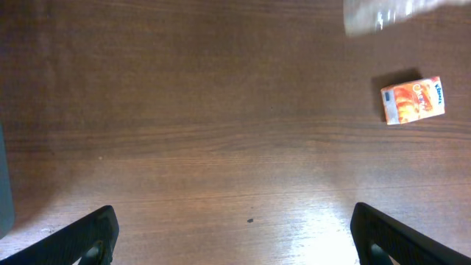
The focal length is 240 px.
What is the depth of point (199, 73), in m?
0.30
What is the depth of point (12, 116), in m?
0.27
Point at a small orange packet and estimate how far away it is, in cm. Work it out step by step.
Position in the image: (413, 99)
Endpoints: (384, 107), (443, 95)
Size in the image = √((443 − 384)² + (107 − 95)²) = 60 px
Real size ≈ 7.9 cm
Distance = focal length × real size ÷ size in the image = 240 × 7.9 ÷ 60 = 31.6 cm
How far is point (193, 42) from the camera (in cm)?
29.4
